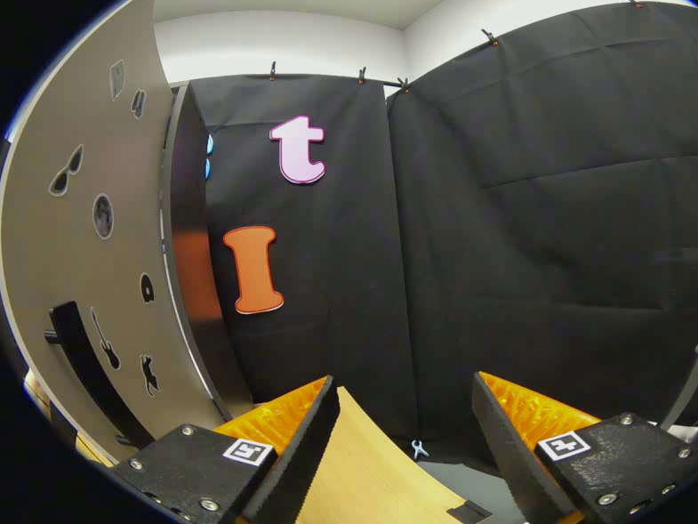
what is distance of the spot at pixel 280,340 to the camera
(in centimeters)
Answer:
44.6 cm
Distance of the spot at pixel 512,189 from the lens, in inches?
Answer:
12.5 in
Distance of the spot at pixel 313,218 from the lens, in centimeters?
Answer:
45.6 cm
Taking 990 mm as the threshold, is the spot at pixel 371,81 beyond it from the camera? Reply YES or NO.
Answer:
NO
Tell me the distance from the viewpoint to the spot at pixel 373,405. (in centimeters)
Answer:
52.9 cm
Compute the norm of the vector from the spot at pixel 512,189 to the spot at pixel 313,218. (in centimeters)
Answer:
30.9 cm
